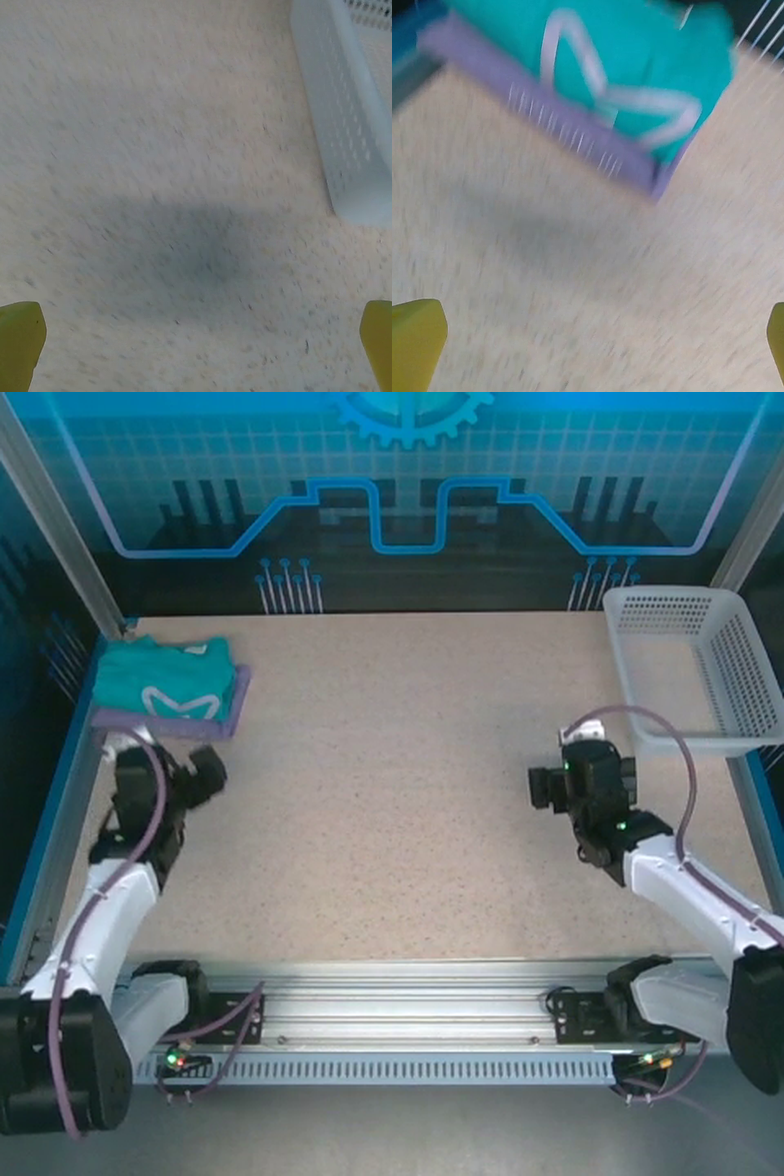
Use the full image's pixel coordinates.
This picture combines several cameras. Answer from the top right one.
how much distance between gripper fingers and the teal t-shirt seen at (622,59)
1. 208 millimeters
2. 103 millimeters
1.

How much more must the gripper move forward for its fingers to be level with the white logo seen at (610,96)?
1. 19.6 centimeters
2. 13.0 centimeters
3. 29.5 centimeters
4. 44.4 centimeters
1.

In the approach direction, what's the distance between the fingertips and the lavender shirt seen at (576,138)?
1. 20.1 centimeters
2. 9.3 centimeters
1.

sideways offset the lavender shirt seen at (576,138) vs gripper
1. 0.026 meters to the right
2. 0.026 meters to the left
2.

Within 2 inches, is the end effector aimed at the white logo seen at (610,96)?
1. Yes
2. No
1.

